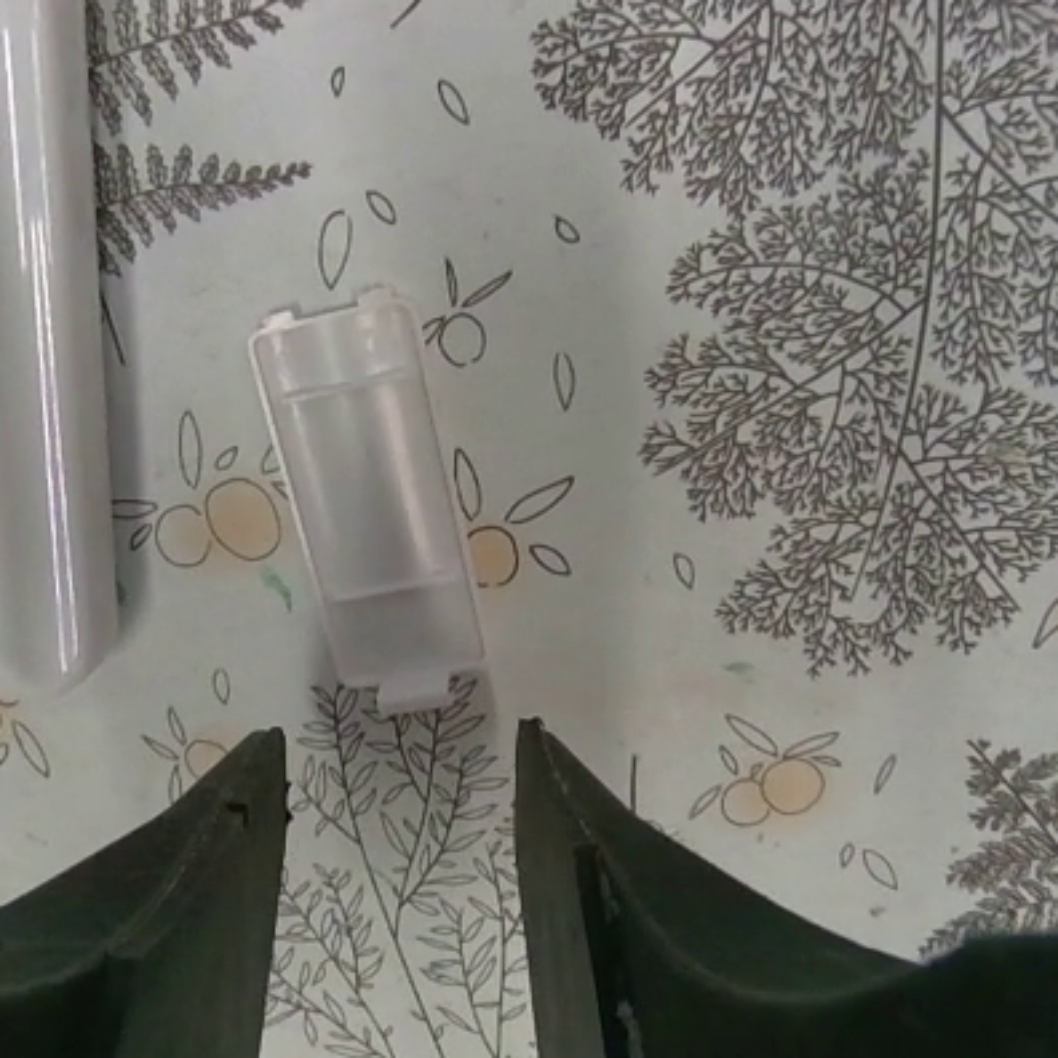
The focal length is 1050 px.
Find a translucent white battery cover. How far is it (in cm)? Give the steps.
Pixel: (340, 372)
Edge pixels: (328, 314), (416, 708)
Apparent size = sqrt((416 - 328)**2 + (708 - 314)**2) = 404 px
Real size ~ 6.1 cm
Depth = focal length * real size / apparent size = 1050 * 6.1 / 404 = 15.9 cm
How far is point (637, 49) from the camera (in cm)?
12.7
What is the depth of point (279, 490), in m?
0.15
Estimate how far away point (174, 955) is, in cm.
8.0
